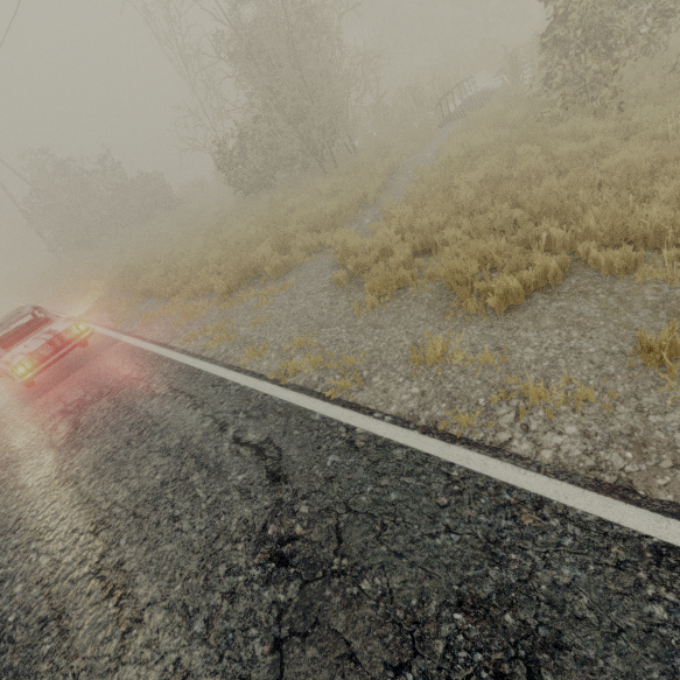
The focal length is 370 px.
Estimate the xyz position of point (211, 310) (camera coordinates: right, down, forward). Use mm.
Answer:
(-2991, -691, 8632)

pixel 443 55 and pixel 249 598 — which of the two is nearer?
pixel 249 598

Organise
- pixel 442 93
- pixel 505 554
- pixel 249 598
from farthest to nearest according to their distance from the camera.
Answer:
1. pixel 442 93
2. pixel 249 598
3. pixel 505 554

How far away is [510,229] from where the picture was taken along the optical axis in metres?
6.41

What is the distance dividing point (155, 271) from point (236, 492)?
35.2ft

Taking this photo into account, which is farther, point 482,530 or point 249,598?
point 249,598

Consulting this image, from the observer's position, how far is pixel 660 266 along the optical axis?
4.22 m

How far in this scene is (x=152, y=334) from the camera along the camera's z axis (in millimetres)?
8833

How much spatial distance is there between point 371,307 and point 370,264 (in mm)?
1486

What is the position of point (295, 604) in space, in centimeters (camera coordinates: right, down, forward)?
(-31, 186, 266)

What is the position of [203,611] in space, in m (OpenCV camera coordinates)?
(-1.04, 2.05, 2.86)

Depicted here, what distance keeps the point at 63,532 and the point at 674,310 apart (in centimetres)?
680

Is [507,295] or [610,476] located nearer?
[610,476]

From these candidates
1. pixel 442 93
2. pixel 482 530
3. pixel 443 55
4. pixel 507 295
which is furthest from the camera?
pixel 443 55

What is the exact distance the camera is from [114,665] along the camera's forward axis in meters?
2.78

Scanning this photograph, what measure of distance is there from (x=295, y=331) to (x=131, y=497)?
10.7 feet

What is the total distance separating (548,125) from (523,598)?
10.7 meters

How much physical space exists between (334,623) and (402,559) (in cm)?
60

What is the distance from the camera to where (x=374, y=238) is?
7.04 metres

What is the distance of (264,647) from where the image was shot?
8.25 ft

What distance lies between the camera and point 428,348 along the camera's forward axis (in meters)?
4.30

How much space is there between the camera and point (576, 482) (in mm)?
2694

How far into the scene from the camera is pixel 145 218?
26.9 metres
